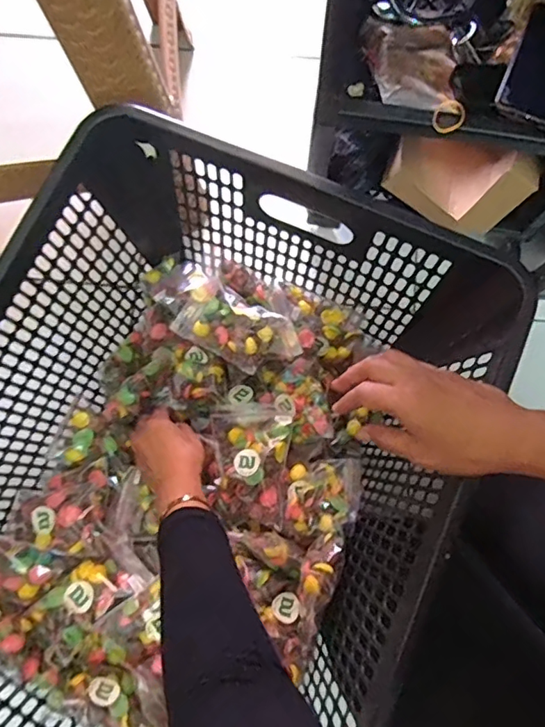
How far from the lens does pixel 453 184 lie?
0.721 m

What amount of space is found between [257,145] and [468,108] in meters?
0.476

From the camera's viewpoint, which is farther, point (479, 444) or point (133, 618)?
point (133, 618)

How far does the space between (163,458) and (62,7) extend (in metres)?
0.410

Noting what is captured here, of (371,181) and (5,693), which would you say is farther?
(371,181)

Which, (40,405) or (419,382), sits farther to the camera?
(40,405)

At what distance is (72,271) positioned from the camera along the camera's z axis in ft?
1.731

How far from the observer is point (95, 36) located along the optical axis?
0.462m

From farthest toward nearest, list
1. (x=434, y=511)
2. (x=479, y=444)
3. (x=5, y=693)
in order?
(x=5, y=693), (x=434, y=511), (x=479, y=444)

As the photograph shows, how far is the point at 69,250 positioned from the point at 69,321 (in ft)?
0.276

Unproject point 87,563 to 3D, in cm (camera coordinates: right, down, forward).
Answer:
(-19.6, 21.2, 56.4)

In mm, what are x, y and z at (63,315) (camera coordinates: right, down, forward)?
(-215, -50, 547)

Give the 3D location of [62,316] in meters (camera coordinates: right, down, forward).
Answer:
(-0.215, -0.048, 0.543)

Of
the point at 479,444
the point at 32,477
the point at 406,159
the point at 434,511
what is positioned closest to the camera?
the point at 479,444

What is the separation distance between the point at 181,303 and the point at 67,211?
0.180m

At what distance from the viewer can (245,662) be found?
357 millimetres

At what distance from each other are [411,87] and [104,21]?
296 mm

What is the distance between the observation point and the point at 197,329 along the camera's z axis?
2.031ft

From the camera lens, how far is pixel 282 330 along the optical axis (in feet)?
1.992

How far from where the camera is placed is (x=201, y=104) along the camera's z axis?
890 mm

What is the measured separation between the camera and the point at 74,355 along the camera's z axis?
0.594 m

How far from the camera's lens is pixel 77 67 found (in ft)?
1.598

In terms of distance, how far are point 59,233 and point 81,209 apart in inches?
1.34
